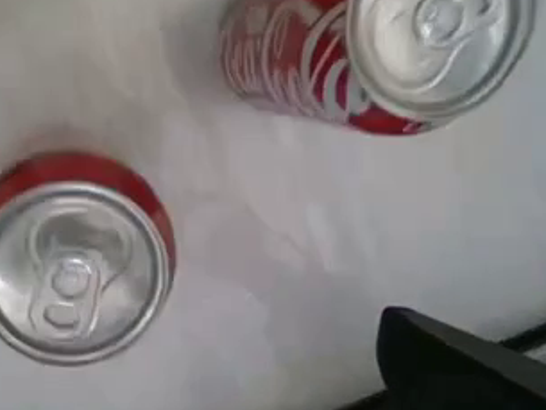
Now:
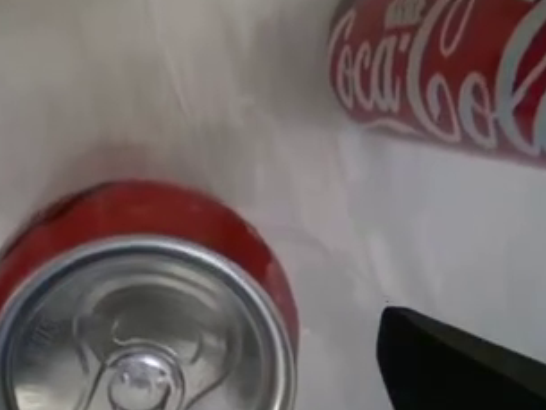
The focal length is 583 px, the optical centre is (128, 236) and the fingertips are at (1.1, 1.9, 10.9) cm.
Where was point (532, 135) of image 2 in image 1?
[324, 106]
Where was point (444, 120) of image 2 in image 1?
[285, 98]
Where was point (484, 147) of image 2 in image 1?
[309, 116]
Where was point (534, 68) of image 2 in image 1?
[317, 65]
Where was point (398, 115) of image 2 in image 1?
[263, 94]
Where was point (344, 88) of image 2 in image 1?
[231, 74]
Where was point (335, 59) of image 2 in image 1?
[223, 53]
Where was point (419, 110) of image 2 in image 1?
[272, 91]
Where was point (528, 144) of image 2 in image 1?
[325, 112]
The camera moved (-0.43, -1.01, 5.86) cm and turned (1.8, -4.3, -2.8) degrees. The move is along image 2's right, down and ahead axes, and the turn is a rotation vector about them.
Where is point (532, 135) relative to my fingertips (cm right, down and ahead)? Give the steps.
Same point in image 1: (324, 106)
Lens distortion: small
Without the rotation = (324, 106) rotated by (-1.8, 4.3, 2.8) degrees = (379, 133)
Disparity in x = 379 − 532 = -153 px
Pixels from centre = 379 − 128 = 251 px
Depth = (focal length × move right − pixels from centre × move ahead) ÷ disparity = (583 × (-0.43) − 251 × 5.86) ÷ (-153) = (-250.69 − 1470.86) ÷ (-153) = -1721.55 ÷ (-153) = 11.3 cm
Right of the camera ≈ 8.0 cm
Down from the camera ≈ -2.0 cm
From the fingertips = (right, down, depth) − fingertips = (8.0, -2.0, 11.3) − (1.1, 1.9, 10.9) = (6.9, -3.9, 0.4) cm
Would closing now pinch that exact spot? no
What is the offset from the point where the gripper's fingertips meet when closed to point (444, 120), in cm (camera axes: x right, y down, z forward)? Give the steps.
Same point in image 1: (285, 98)
Lens distortion: small
Without the rotation = (285, 98) rotated by (-1.8, 4.3, 2.8) degrees = (338, 123)
Disparity in x = 338 − 444 = -106 px
Pixels from centre = 338 − 128 = 210 px
Depth = (focal length × move right − pixels from centre × move ahead) ÷ disparity = (583 × (-0.43) − 210 × 5.86) ÷ (-106) = (-250.69 − 1230.6) ÷ (-106) = -1481.29 ÷ (-106) = 14.0 cm
Right of the camera = (x − centre x) × depth ÷ focal length = (444 − 128) × 14.0 ÷ 583 = 7.6 cm
Down from the camera = (y − centre y) × depth ÷ focal length = (120 − 236) × 14.0 ÷ 583 = -2.8 cm
From the fingertips = (right, down, depth) − fingertips = (7.6, -2.8, 14.0) − (1.1, 1.9, 10.9) = (6.5, -4.7, 3.1) cm
Would closing now pinch that exact spot? no
